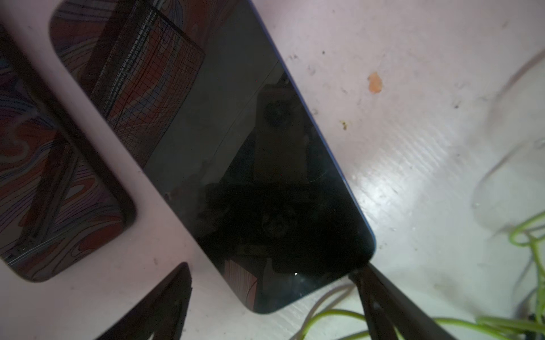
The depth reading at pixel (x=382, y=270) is 95 millimeters.
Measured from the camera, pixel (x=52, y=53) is 78 millimeters away.
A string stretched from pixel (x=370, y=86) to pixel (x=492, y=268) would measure 104 millimeters.
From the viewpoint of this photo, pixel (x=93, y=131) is 83 millimeters away.
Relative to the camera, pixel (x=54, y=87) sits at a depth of 80 millimeters.
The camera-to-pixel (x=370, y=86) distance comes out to 78 millimeters.
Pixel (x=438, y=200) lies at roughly 87 millimeters from the camera.
